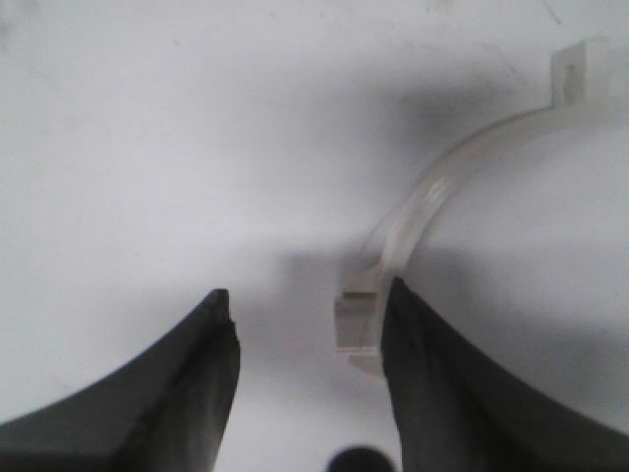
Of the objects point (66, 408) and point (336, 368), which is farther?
point (336, 368)

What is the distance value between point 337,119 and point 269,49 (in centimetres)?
2.9

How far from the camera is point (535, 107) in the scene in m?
0.138

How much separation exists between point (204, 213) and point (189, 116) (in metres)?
0.030

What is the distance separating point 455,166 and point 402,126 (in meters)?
0.020

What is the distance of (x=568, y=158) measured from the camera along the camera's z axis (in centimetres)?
14.0

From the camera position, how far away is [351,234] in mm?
149

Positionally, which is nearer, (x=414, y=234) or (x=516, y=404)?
(x=516, y=404)

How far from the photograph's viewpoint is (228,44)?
0.144 meters

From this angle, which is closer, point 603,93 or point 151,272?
point 603,93

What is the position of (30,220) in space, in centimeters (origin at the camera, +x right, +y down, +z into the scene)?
(-9.2, 0.2, 15.8)

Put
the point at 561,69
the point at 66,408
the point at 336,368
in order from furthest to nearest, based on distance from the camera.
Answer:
1. the point at 336,368
2. the point at 561,69
3. the point at 66,408

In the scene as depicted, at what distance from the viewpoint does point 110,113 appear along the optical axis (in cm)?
15.0

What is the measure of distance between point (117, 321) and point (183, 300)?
0.078 ft

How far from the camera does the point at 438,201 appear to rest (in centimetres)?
14.4

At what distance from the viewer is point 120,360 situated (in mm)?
162

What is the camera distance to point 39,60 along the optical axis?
0.489ft

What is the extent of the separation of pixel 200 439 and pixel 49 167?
10.7cm

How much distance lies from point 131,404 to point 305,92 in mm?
101

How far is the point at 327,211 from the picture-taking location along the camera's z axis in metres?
0.148

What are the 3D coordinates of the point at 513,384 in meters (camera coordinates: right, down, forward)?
(0.032, 0.028, 0.079)

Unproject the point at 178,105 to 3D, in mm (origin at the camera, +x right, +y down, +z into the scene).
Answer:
(-42, -33, 148)

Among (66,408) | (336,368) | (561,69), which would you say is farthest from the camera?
(336,368)
